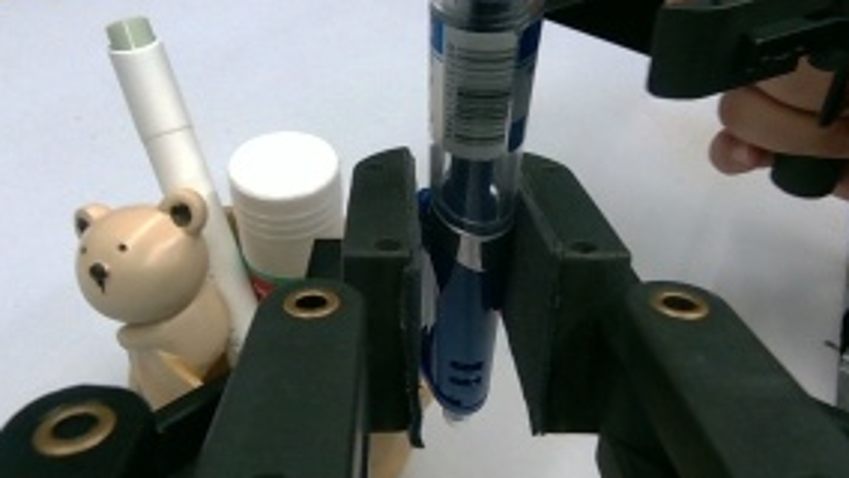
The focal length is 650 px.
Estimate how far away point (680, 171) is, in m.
0.362
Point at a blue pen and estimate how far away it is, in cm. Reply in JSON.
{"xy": [491, 28], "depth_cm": 5.8}
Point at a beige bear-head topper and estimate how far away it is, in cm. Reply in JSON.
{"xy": [147, 285], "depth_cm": 13.0}
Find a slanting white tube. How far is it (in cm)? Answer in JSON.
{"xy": [139, 55], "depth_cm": 15.0}
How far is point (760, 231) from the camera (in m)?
0.332
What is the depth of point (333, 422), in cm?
4.5
